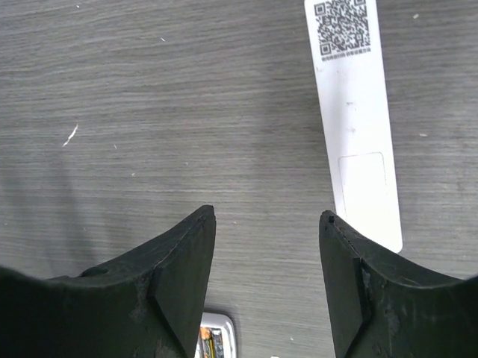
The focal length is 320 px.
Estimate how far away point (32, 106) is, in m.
0.26
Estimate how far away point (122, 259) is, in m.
0.09
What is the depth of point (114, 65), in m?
0.23
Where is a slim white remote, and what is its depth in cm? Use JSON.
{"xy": [343, 30], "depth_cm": 16.6}
